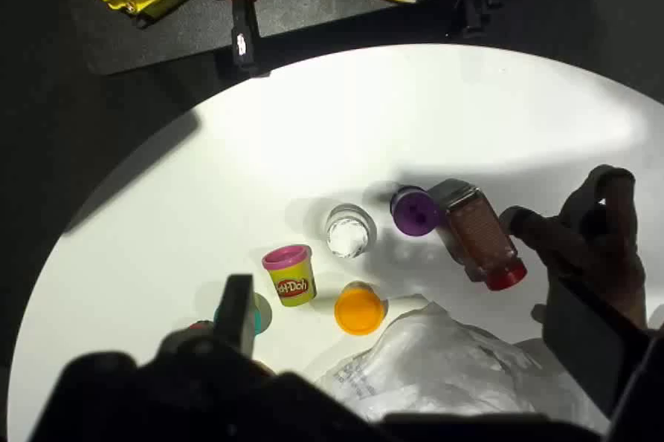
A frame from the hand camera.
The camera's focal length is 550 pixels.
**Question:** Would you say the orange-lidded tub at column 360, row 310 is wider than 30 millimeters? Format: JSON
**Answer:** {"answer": true}

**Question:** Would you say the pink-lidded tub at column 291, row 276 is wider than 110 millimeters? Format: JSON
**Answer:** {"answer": false}

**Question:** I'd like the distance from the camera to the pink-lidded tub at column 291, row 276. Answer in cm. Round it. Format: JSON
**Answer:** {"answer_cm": 58}

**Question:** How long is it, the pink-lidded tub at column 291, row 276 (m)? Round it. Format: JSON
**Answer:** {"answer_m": 0.07}

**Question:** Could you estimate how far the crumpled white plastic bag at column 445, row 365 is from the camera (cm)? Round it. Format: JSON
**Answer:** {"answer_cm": 61}

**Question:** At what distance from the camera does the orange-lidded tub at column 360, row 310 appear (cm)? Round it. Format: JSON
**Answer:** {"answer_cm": 56}

